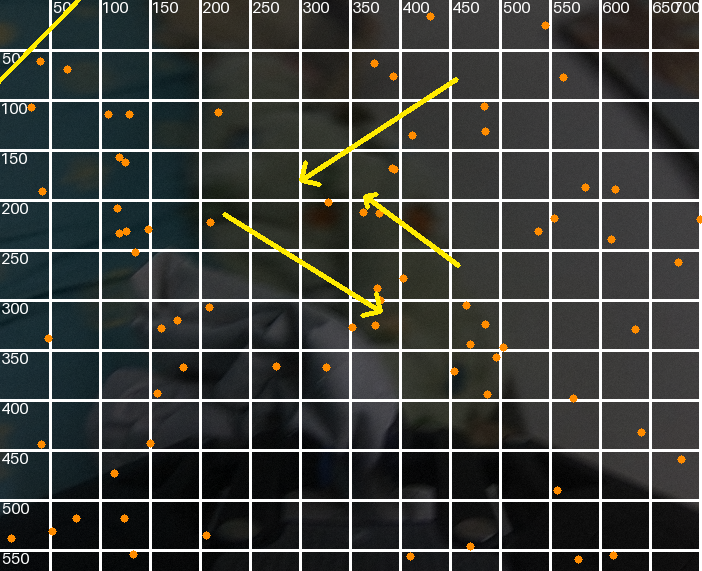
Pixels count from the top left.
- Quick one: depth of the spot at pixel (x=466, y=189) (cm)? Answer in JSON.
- {"answer_cm": 88.5}
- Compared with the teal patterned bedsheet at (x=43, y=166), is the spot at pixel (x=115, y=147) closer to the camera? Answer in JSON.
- {"answer": false}
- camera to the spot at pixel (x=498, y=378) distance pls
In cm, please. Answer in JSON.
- {"answer_cm": 68.5}
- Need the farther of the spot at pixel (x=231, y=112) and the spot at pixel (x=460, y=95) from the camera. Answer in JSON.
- {"answer": "spot at pixel (x=460, y=95)"}
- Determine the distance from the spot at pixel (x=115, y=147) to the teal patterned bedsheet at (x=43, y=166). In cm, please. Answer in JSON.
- {"answer_cm": 15.6}
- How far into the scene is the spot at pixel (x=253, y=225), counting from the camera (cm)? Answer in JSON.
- {"answer_cm": 53.8}
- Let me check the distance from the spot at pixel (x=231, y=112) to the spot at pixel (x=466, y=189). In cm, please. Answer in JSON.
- {"answer_cm": 54.2}
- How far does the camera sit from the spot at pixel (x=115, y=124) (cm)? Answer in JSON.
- {"answer_cm": 53.7}
